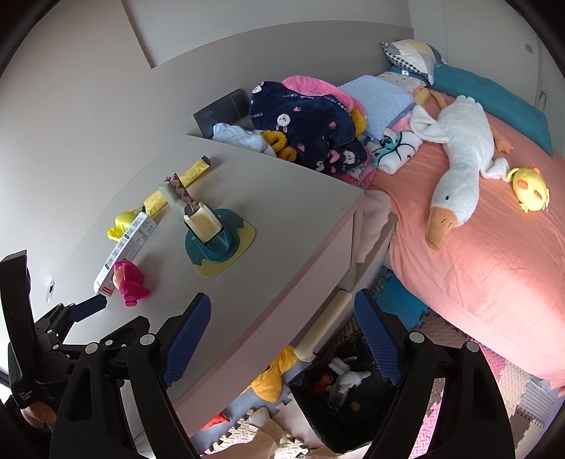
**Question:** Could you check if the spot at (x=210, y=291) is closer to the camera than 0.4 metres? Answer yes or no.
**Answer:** Yes.

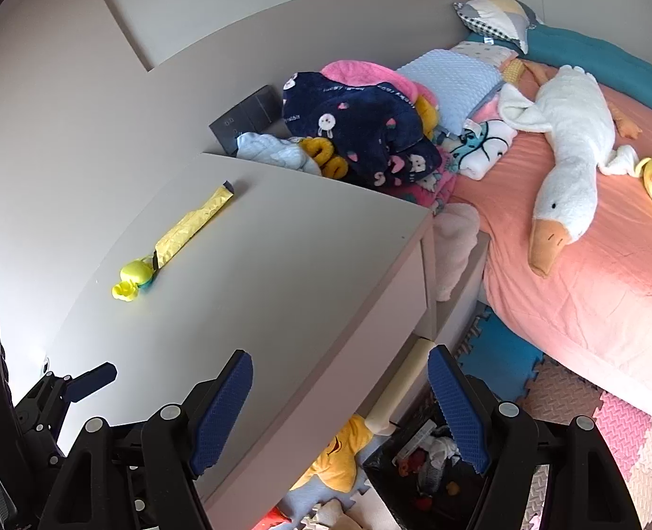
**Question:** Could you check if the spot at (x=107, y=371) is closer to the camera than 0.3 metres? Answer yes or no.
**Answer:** Yes.

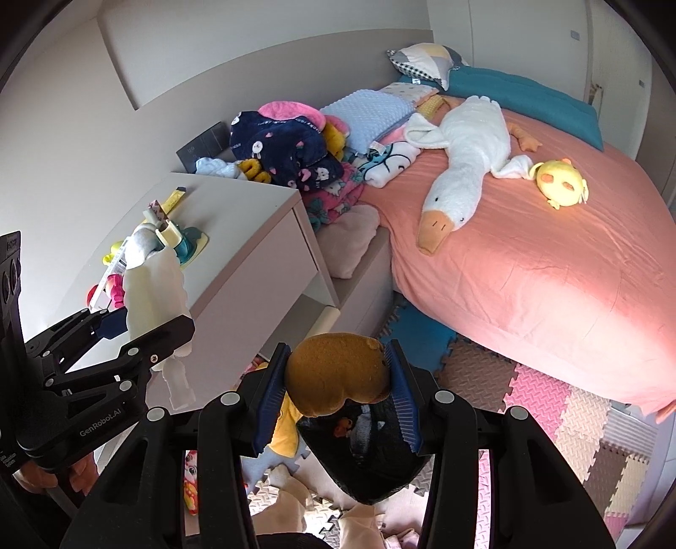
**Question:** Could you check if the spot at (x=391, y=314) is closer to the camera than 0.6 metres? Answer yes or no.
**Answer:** No.

